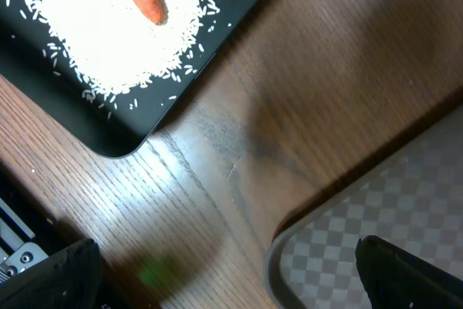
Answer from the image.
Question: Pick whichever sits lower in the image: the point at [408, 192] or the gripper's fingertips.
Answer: The gripper's fingertips.

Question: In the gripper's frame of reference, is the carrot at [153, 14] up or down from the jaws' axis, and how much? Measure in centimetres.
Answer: 7.5 cm up.

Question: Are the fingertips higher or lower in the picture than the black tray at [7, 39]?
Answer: Lower.

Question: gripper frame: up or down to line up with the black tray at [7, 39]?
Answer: Up.

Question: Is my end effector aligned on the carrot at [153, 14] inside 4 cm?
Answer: No.

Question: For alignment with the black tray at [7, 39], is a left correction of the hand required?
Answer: Yes.

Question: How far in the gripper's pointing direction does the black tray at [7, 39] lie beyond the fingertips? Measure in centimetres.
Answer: Approximately 16.5 cm.

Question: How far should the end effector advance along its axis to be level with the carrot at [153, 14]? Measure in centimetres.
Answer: Approximately 15.0 cm.

